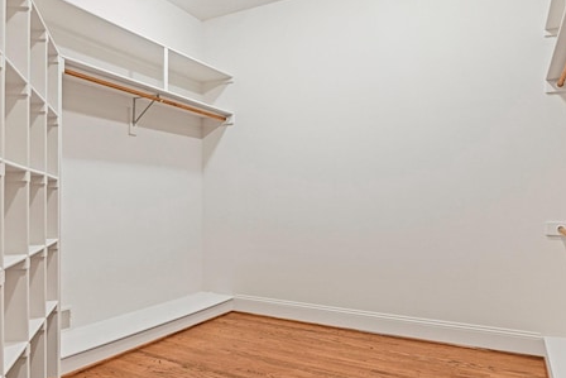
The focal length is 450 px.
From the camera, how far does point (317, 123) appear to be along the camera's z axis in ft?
11.8

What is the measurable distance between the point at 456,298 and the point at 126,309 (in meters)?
2.30

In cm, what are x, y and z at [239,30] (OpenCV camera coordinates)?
(-39, -137, 393)

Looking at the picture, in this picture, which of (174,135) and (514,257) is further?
(174,135)

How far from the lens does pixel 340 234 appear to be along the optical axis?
3.50 metres

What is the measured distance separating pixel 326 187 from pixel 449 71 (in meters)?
1.16

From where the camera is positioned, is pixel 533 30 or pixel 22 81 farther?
pixel 533 30

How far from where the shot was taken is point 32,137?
6.50ft

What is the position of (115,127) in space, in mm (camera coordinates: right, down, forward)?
(-1185, -438, 3095)

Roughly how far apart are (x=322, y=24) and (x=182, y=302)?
2.47 meters

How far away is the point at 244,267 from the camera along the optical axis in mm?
3840

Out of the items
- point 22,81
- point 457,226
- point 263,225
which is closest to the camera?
point 22,81

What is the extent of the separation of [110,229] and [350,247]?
5.80ft

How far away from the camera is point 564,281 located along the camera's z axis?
289 cm

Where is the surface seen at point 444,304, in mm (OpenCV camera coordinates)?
(1086, 786, 3168)

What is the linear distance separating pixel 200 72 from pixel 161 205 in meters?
1.18

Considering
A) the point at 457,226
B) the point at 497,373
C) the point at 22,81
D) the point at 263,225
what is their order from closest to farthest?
the point at 22,81 < the point at 497,373 < the point at 457,226 < the point at 263,225

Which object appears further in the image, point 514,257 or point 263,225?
point 263,225

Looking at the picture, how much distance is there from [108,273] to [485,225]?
255cm

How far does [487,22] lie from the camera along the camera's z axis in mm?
3100

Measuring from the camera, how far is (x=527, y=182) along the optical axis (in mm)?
2987

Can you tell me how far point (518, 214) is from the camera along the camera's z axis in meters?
3.01

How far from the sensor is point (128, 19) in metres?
3.25
